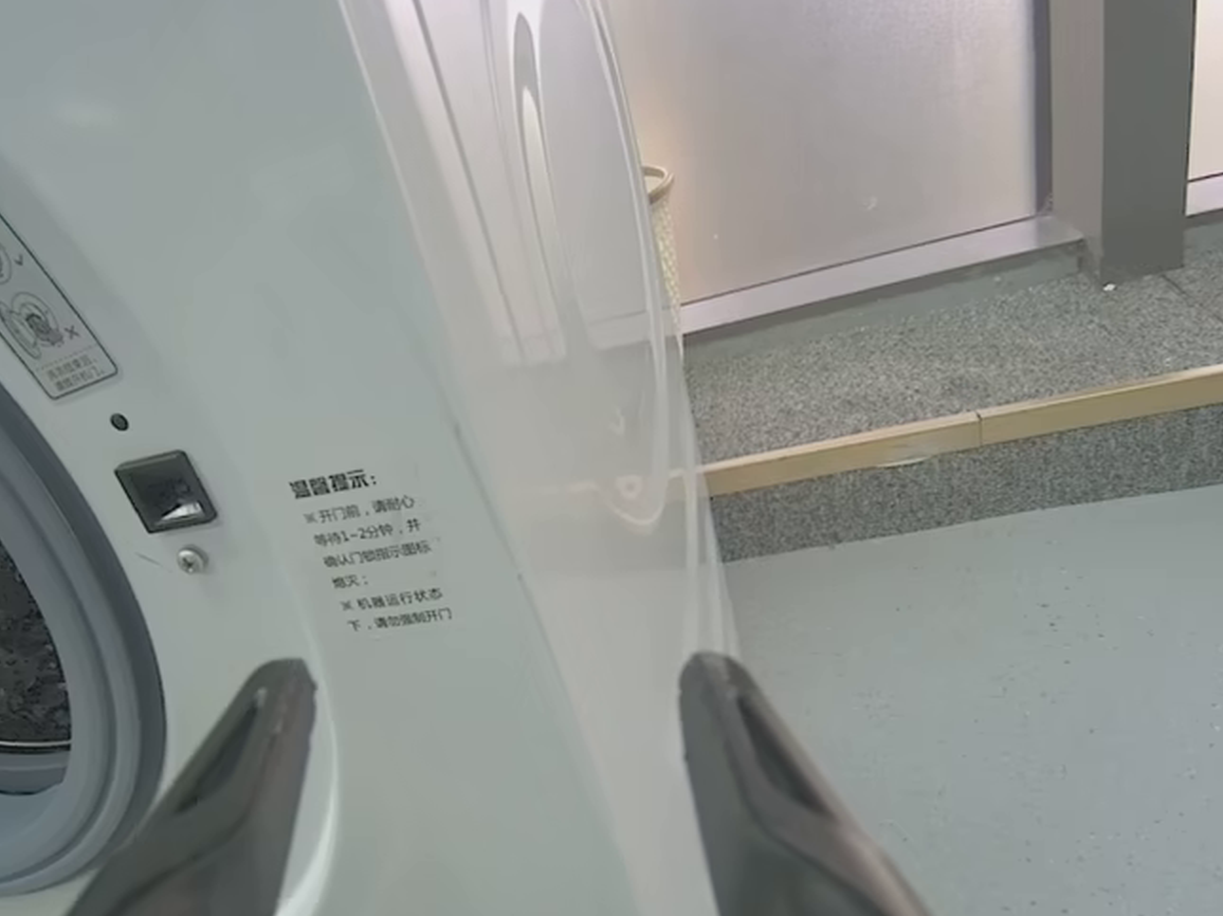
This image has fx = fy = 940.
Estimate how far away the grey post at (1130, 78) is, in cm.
90.0
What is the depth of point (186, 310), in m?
0.21
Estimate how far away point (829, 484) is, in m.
0.94
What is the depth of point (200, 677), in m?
0.31
